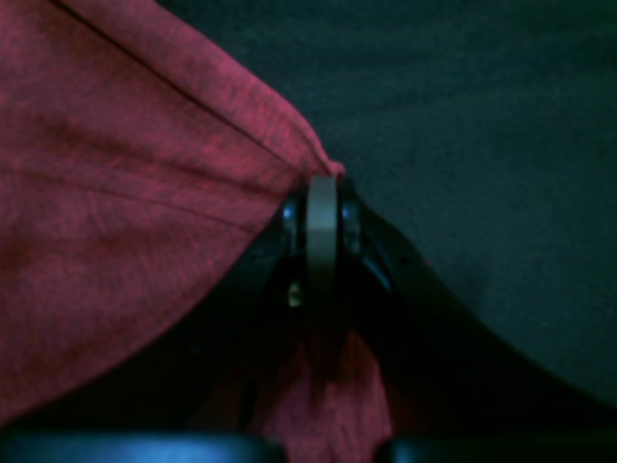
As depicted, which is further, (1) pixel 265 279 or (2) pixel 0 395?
(2) pixel 0 395

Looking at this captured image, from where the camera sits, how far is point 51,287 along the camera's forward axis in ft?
0.35

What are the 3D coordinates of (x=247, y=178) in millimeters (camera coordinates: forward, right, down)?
(111, -19, -17)

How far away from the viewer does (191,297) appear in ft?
0.35

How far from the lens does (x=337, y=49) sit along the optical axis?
119mm

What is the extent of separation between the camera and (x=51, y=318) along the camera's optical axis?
10.7cm

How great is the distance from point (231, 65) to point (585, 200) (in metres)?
0.14

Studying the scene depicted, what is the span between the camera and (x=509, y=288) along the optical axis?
0.414 feet

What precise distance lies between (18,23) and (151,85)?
0.135 ft

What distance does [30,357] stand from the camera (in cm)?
10.6

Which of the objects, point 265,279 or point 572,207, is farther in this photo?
point 572,207

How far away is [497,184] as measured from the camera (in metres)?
0.12

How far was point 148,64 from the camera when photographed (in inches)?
4.27

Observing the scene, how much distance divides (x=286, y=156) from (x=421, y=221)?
0.05 metres

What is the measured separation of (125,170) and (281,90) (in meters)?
0.06

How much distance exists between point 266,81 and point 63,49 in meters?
0.06

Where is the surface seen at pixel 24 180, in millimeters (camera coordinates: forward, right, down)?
(107, -83, -15)

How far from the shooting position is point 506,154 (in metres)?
0.12

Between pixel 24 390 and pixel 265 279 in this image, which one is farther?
pixel 24 390

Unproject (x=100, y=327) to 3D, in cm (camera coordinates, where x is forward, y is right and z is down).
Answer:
(10.7, -6.1, 2.8)

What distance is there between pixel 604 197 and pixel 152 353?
160 millimetres
